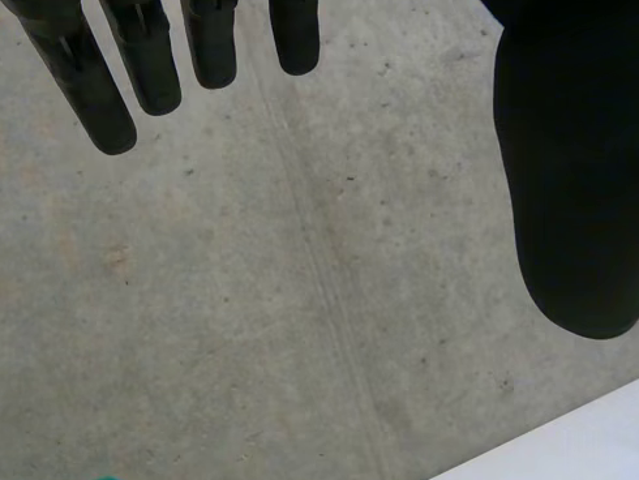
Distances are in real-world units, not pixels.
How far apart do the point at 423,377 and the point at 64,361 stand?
465mm

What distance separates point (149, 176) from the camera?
0.644 m

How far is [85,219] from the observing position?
0.616m

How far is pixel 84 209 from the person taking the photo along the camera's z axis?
0.617 meters

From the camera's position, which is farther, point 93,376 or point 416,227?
point 416,227

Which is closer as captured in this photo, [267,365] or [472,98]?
[267,365]

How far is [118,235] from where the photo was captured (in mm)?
624

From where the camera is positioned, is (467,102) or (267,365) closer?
(267,365)

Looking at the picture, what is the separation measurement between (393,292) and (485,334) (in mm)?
158

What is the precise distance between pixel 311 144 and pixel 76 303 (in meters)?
0.365

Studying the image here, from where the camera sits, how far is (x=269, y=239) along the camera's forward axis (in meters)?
0.678

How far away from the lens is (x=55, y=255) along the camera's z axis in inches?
23.69

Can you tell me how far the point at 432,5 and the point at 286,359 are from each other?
576 mm

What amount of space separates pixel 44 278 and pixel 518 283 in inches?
25.67

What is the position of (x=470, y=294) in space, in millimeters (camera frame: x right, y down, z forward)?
(219, 79, 752)

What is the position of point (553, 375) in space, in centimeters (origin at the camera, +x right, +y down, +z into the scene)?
(35.3, 20.4, 77.5)

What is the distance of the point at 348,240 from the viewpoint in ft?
2.329

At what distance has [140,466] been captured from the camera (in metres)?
0.599

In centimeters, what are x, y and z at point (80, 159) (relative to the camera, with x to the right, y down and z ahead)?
(-29.5, -9.9, 62.3)

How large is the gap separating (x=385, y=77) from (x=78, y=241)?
18.87 inches

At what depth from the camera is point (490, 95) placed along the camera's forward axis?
0.805m
